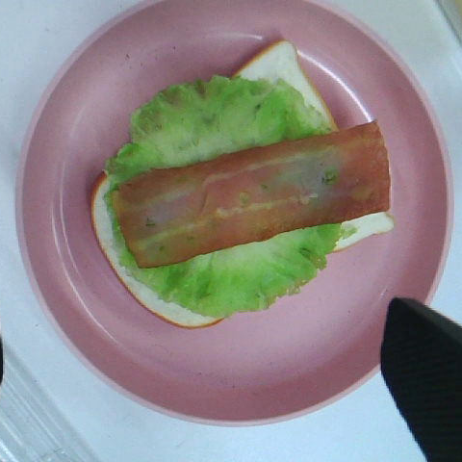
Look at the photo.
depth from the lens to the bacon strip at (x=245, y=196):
21.8 centimetres
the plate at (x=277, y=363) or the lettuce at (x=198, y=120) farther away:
the plate
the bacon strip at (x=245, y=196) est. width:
4.3 centimetres
